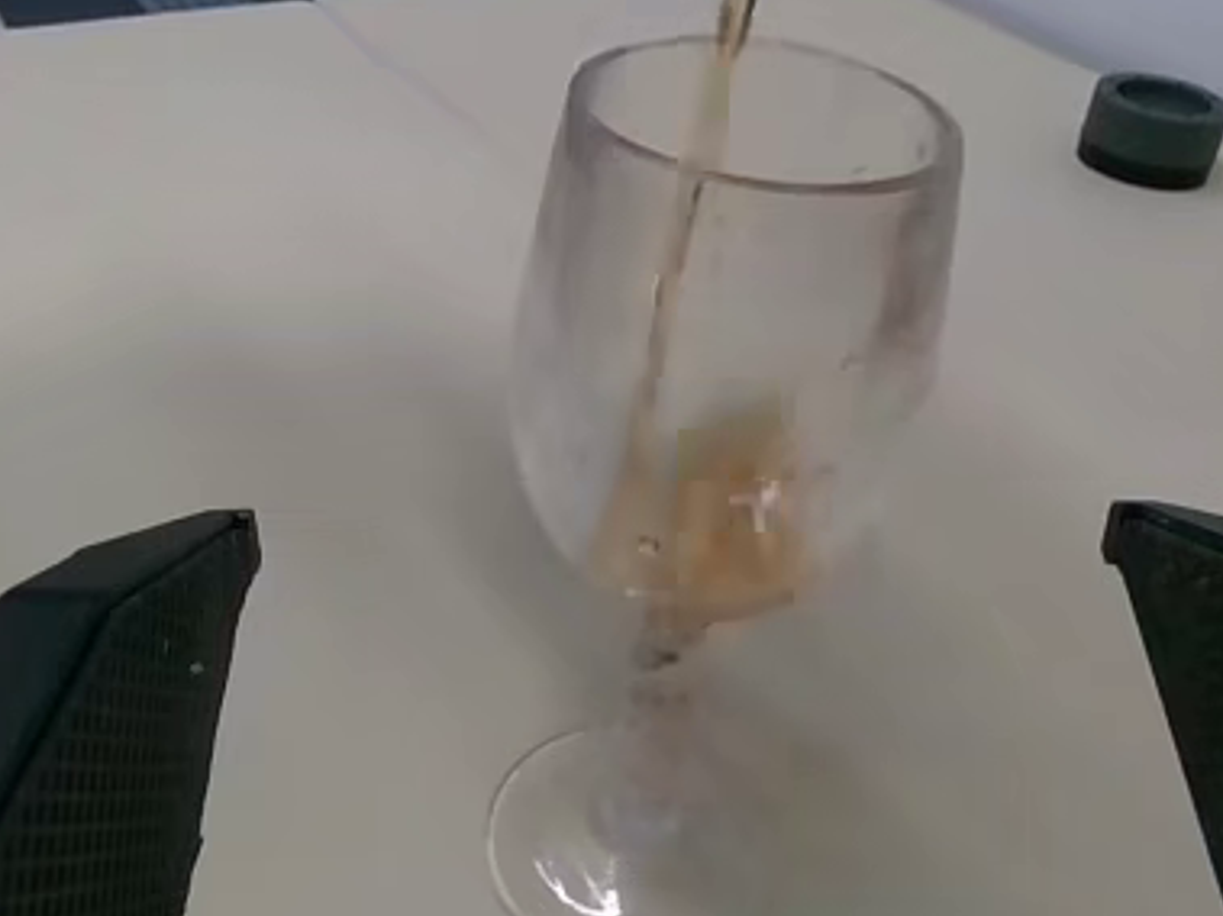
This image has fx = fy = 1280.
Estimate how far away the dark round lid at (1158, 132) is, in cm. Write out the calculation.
Physical span ≈ 6.0 cm
Endpoints: (1092, 110), (1218, 152)
Span in the image = √((1218 − 1092)² + (152 − 110)²) = 133 px
Distance = focal length × physical span ÷ span in the image = 1280 × 6.0 ÷ 133 = 57.7 cm
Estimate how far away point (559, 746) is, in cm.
30.2
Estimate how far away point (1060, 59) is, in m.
0.745
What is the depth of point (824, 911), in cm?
27.2
